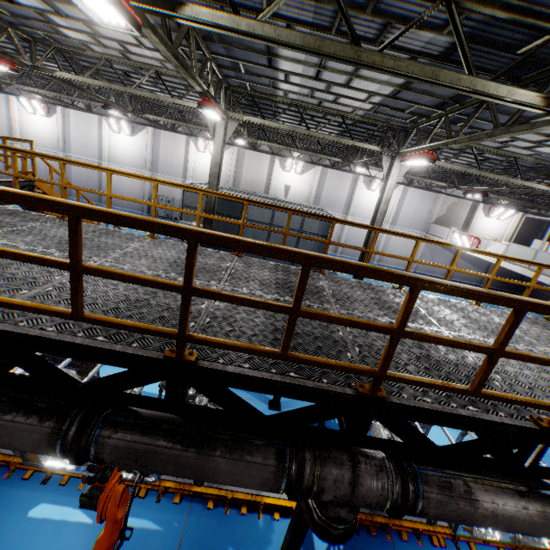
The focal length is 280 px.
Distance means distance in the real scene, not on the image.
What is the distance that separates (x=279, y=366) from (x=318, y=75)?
859cm

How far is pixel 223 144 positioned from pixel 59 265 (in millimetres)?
10738

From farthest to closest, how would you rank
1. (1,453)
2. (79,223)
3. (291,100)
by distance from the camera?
(291,100) > (1,453) > (79,223)

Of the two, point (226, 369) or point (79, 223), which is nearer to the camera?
point (79, 223)

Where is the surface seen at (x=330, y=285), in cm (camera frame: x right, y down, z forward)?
(118, 23, 586)

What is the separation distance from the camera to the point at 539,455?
9.99 feet

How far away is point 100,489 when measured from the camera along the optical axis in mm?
3246

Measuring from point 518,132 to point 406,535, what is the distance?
336 inches

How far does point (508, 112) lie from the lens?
7.82 m

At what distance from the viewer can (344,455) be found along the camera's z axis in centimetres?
267

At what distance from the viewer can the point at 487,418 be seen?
2.90m

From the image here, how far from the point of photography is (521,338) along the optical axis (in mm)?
5332

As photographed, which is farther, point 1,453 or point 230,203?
point 230,203

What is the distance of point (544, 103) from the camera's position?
447 centimetres

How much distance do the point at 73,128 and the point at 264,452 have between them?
33.0 m

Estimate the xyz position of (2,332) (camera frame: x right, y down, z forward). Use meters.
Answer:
(-2.67, 0.56, 2.69)

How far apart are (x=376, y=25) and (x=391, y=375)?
638 cm

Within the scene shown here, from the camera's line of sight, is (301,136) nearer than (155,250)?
No

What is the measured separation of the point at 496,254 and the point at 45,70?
16787 mm

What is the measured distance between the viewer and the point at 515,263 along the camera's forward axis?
17172mm

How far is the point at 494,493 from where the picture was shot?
2.66 metres

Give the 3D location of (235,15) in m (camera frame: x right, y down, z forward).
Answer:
(-0.60, -3.90, 4.14)

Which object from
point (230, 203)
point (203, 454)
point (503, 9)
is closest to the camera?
point (203, 454)
